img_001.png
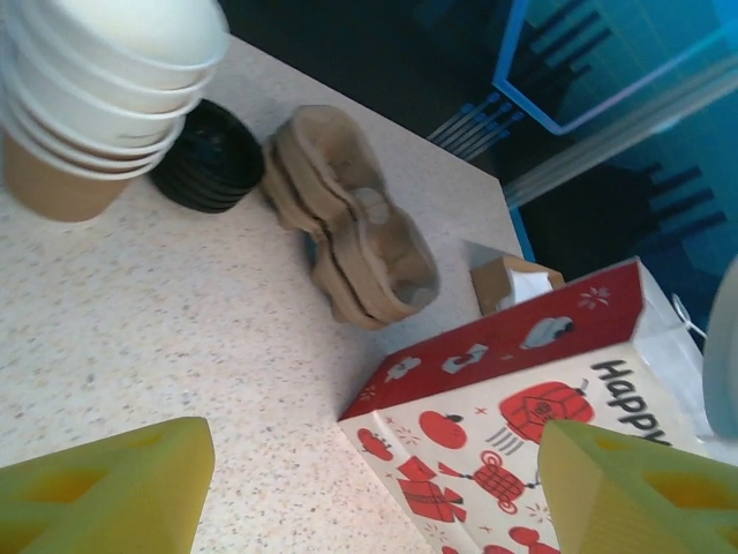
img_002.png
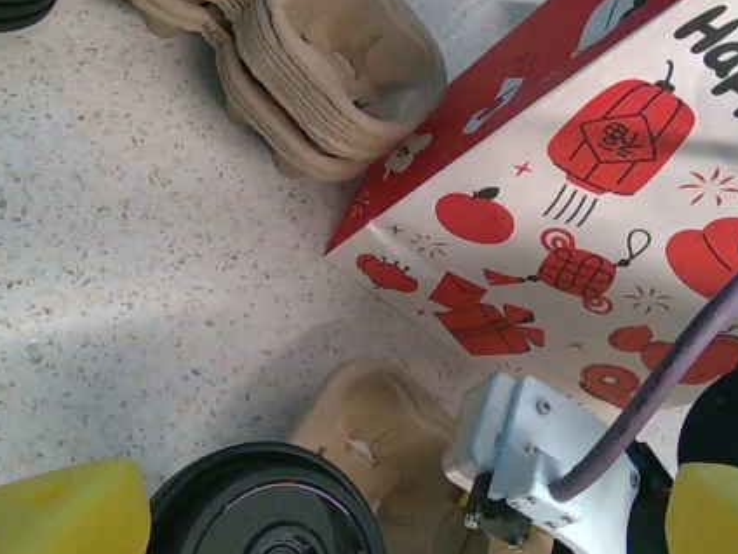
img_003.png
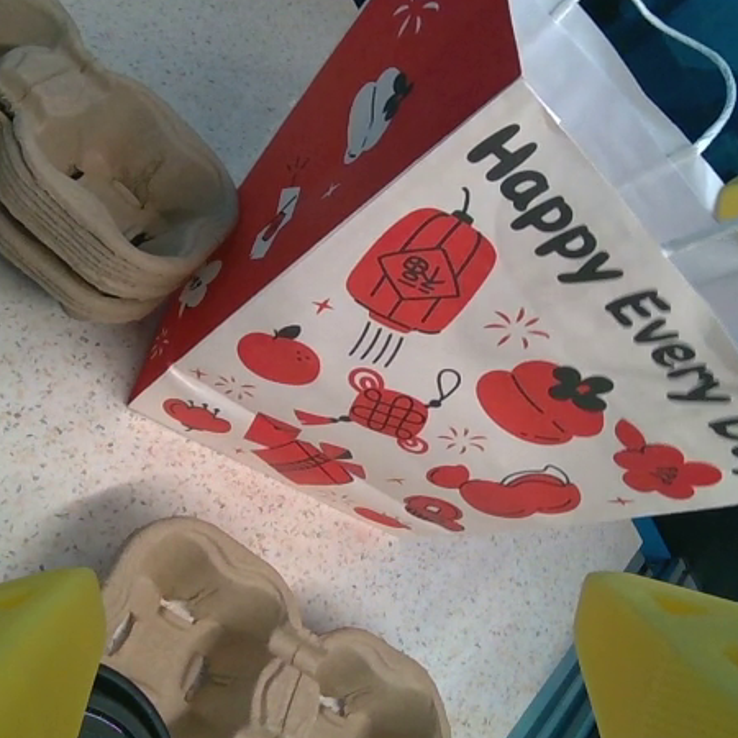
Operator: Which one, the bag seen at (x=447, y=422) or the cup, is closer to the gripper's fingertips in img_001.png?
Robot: the cup
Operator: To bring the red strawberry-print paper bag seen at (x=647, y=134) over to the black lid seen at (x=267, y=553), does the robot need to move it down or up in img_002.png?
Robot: down
